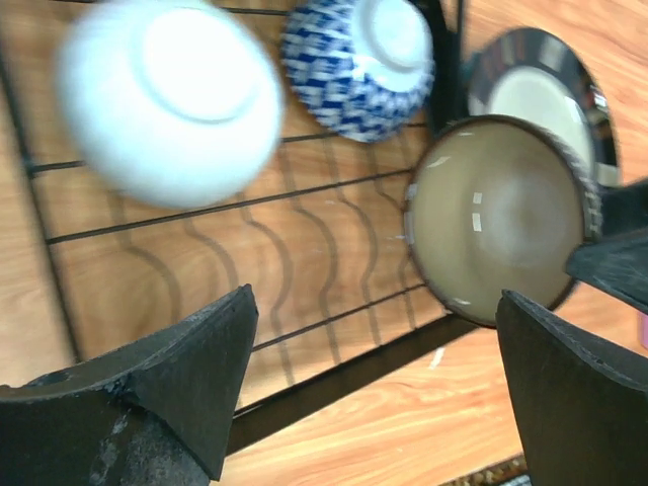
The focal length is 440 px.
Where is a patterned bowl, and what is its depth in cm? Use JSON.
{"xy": [355, 46], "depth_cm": 27.8}
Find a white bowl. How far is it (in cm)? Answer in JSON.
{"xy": [171, 95], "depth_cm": 19.6}
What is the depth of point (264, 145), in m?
0.239
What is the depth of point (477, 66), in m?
0.367
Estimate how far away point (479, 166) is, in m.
0.234
